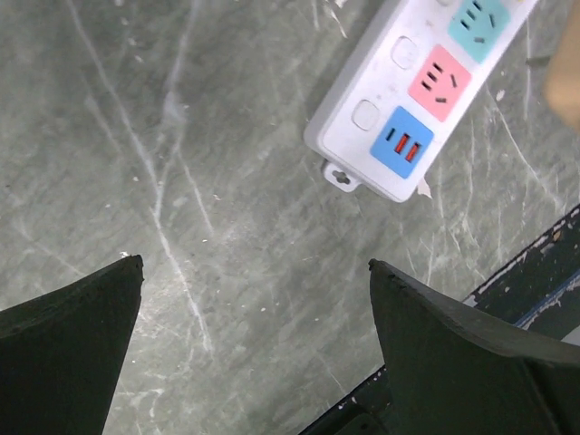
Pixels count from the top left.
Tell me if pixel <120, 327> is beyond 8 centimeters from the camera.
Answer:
yes
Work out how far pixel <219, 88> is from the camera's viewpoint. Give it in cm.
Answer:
23.1
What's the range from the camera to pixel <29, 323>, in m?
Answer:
0.081
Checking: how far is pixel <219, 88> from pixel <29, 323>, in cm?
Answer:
18.0
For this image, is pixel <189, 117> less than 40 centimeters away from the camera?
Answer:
yes
